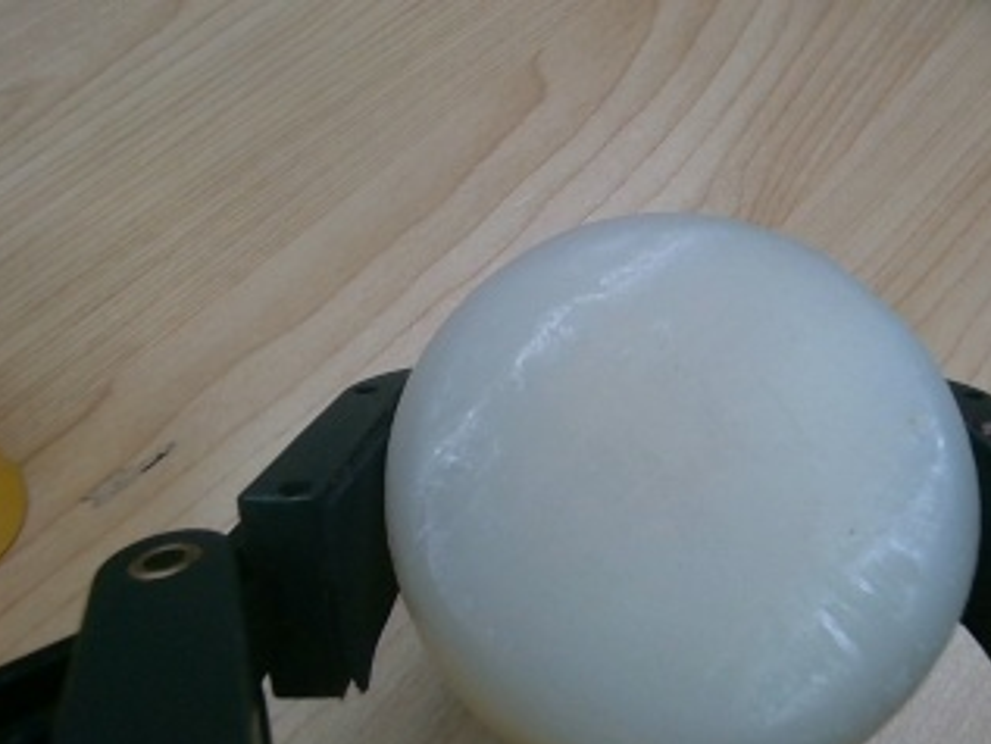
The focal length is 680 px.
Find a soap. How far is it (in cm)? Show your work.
Position in the image: (686, 482)
Endpoints: (389, 482), (973, 482)
Size in pixels = 973 - 389 = 584 px
Physical size ≈ 5.4 cm
Depth = focal length × physical size / size in pixels = 680 × 5.4 / 584 = 6.3 cm
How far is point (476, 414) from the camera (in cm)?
6.2
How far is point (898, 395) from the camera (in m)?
0.06
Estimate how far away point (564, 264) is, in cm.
6.7
